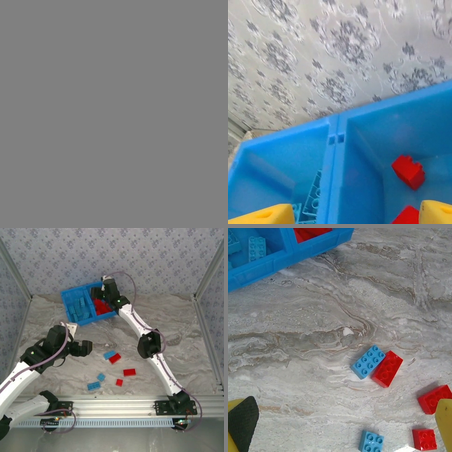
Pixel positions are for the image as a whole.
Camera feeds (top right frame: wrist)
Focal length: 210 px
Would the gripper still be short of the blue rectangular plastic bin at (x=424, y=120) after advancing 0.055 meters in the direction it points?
yes
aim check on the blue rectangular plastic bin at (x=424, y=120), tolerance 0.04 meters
no
